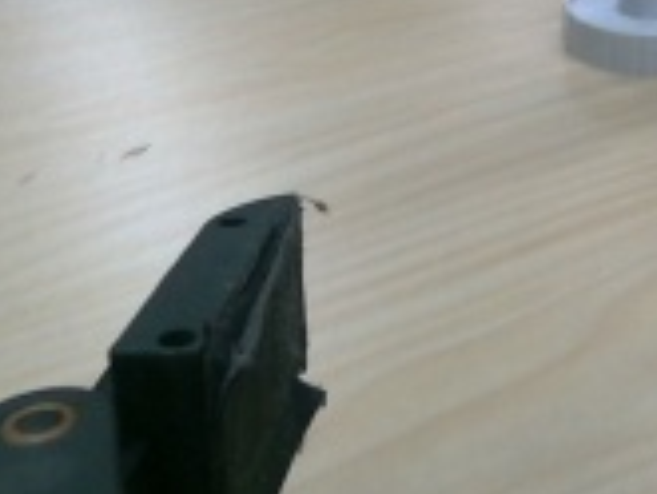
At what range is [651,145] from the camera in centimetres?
24.8

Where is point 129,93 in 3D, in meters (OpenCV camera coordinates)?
(-0.068, -0.054, 0.310)

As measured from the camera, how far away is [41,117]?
0.991 feet

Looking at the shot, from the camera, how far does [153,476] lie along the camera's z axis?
7.5 centimetres

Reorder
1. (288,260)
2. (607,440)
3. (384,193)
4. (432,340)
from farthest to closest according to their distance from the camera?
1. (384,193)
2. (432,340)
3. (607,440)
4. (288,260)

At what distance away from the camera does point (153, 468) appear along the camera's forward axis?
7.4cm

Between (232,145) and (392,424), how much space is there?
12.5 cm

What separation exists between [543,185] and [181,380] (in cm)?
18.4

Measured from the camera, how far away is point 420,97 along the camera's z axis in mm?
287

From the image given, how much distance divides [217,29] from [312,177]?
118 mm

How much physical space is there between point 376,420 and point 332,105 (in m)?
0.136

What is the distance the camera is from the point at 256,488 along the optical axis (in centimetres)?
8.3

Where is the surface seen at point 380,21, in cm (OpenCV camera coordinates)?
(2.1, -8.9, 33.8)

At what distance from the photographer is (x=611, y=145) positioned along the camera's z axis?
0.250m

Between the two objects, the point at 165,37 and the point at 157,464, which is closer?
the point at 157,464

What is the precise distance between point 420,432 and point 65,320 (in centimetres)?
9.3

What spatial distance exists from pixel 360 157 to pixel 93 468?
20.1 cm

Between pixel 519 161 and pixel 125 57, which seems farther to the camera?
pixel 125 57

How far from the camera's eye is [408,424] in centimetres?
17.9

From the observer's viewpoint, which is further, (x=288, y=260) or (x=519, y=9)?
(x=519, y=9)

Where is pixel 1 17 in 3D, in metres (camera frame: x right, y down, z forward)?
(-0.135, -0.097, 0.380)

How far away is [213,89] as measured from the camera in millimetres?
307

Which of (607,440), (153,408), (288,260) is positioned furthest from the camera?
(607,440)
